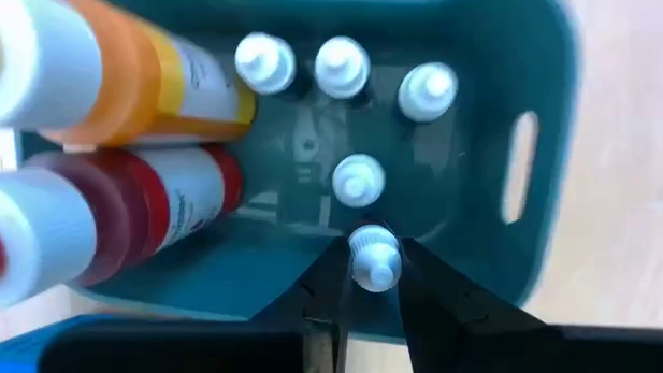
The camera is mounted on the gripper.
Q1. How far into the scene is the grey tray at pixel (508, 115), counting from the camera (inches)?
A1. 4.4 inches.

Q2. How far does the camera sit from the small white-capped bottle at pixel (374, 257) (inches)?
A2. 3.8 inches.

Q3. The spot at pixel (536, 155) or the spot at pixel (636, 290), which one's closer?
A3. The spot at pixel (536, 155).

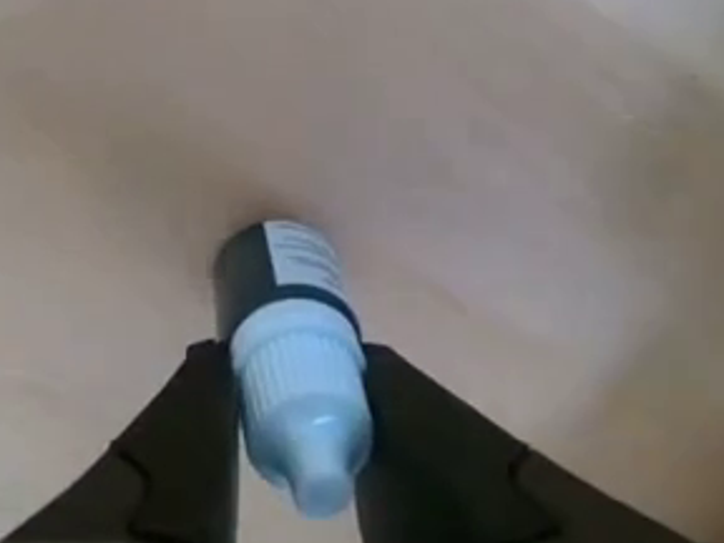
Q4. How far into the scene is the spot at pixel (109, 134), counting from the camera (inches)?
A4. 4.5 inches.

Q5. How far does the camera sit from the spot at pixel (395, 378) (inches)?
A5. 3.8 inches.

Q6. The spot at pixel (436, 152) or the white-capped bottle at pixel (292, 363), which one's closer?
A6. The white-capped bottle at pixel (292, 363).

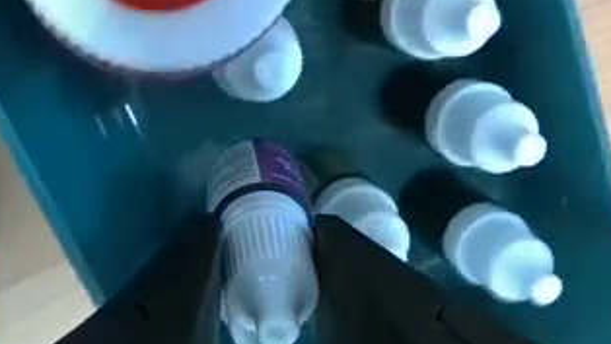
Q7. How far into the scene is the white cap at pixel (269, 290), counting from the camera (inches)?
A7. 3.6 inches.

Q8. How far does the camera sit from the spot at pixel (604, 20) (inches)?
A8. 6.9 inches.

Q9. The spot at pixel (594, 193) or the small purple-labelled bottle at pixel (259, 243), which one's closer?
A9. The small purple-labelled bottle at pixel (259, 243).

